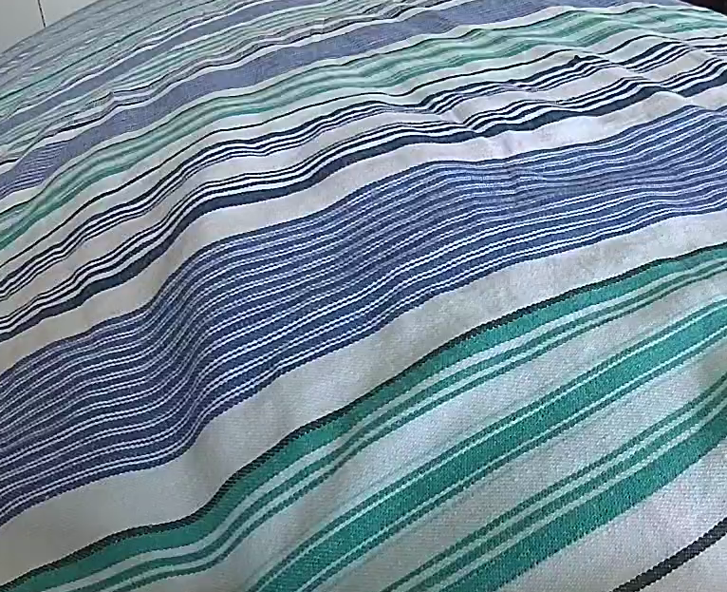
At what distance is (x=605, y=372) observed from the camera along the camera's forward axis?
10.7cm

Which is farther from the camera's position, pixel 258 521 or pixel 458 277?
pixel 458 277

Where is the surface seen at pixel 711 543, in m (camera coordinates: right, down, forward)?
(0.055, 0.038, 0.075)

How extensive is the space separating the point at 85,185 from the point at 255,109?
0.259 ft

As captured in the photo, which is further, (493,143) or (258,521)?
(493,143)

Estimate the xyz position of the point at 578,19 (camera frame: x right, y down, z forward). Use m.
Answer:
(0.108, -0.165, 0.293)

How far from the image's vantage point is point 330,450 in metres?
0.106

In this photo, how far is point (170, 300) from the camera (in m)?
0.151

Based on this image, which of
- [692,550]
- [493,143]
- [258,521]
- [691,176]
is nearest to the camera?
[692,550]

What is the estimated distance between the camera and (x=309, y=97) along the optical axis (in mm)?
243

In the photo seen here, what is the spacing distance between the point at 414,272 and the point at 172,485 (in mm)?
73

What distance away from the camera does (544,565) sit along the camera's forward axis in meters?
0.079

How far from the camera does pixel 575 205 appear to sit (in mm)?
153

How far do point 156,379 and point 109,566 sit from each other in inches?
1.81

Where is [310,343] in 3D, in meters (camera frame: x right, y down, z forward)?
(-0.012, 0.010, 0.128)

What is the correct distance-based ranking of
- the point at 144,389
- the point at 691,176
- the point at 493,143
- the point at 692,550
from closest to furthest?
the point at 692,550 < the point at 144,389 < the point at 691,176 < the point at 493,143

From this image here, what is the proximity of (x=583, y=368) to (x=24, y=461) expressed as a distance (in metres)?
0.131

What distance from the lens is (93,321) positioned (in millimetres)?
154

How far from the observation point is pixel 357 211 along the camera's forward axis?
164 millimetres

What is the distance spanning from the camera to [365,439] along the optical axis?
0.349 feet

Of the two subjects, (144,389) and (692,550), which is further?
(144,389)

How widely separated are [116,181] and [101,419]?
0.424 feet

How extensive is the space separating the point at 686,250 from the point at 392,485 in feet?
0.316
